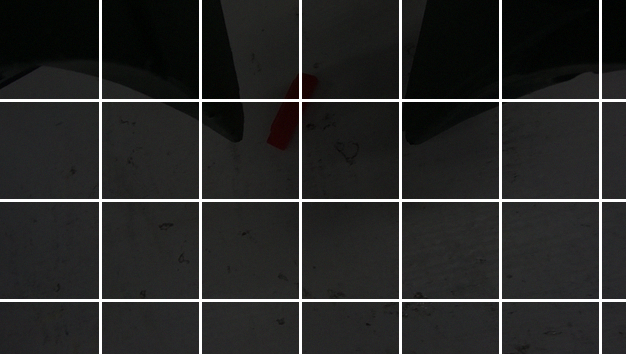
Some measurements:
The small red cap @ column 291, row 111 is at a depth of 173 millimeters.
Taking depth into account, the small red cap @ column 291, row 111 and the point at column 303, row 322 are 110 millimeters apart.
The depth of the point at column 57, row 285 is 221 millimeters.
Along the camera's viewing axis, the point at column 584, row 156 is 131 millimeters out.
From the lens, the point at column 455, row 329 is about 139 millimeters away.
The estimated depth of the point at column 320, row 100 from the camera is 173 millimeters.
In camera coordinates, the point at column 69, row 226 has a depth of 224 millimeters.
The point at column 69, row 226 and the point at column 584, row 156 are 304 millimeters apart.
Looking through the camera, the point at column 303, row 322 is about 161 millimeters away.
